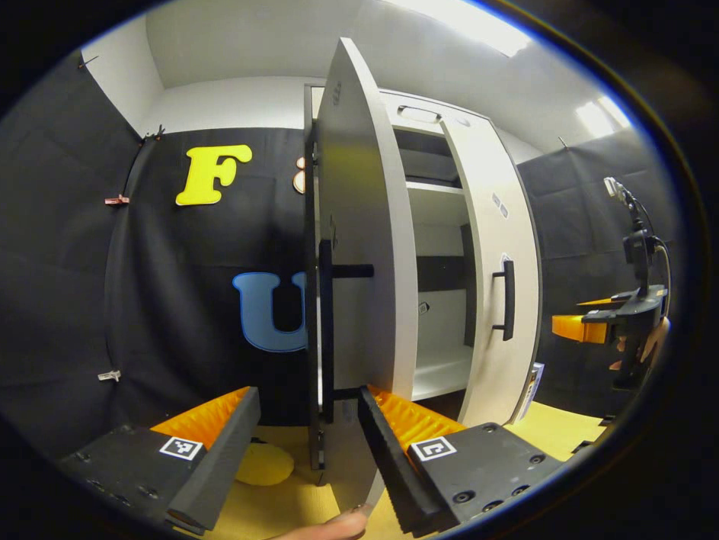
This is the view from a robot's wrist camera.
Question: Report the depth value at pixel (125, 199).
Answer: Approximately 542 millimeters.

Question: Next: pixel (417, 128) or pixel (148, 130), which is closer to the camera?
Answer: It looks like pixel (417, 128) is nearer.

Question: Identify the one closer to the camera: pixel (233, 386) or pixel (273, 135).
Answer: Pretty sure it's pixel (233, 386).

